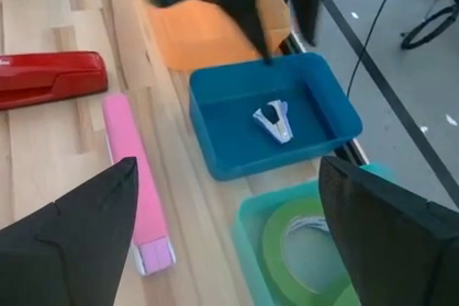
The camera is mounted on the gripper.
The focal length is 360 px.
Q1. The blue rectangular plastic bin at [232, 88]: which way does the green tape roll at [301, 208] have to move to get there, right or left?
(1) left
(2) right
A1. 1

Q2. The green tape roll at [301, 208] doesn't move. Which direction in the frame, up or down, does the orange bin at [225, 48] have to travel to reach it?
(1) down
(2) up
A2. 1

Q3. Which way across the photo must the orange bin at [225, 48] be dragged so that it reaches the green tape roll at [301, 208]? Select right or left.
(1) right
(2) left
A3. 1

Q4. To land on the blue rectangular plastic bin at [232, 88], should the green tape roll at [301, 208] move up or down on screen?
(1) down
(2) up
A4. 2

